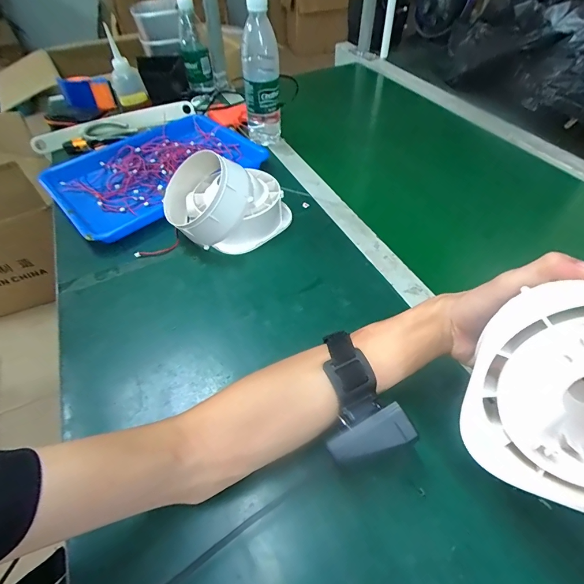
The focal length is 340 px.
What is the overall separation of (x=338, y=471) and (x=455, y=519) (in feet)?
0.330

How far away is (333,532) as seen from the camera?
0.280 metres

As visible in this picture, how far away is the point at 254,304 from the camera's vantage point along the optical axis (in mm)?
435

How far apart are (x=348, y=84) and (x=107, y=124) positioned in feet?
2.379

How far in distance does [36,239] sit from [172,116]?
816 millimetres

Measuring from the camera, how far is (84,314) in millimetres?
436

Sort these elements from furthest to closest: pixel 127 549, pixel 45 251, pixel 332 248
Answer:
pixel 45 251 → pixel 332 248 → pixel 127 549

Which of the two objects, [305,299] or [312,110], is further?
[312,110]

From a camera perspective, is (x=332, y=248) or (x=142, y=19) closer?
(x=332, y=248)

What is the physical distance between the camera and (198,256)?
48.8 centimetres

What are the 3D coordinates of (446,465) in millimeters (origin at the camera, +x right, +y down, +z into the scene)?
(138, 156, 308)

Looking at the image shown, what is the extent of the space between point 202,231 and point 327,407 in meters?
0.291

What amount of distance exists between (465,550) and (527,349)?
7.13 inches

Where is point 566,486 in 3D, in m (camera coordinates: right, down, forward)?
(0.171, 0.121, 0.214)

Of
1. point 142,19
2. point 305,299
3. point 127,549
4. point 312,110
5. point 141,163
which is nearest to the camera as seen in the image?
point 127,549

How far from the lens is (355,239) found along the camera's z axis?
49.9 centimetres

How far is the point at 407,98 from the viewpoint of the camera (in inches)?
37.17

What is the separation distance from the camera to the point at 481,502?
11.45 inches

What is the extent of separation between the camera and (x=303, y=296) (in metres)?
0.439

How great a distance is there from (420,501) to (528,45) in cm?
79.4

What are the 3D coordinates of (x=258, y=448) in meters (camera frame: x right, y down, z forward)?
(-0.026, 0.123, 0.271)

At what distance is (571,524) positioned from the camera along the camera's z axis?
27.5 cm

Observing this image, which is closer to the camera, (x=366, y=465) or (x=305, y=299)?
(x=366, y=465)
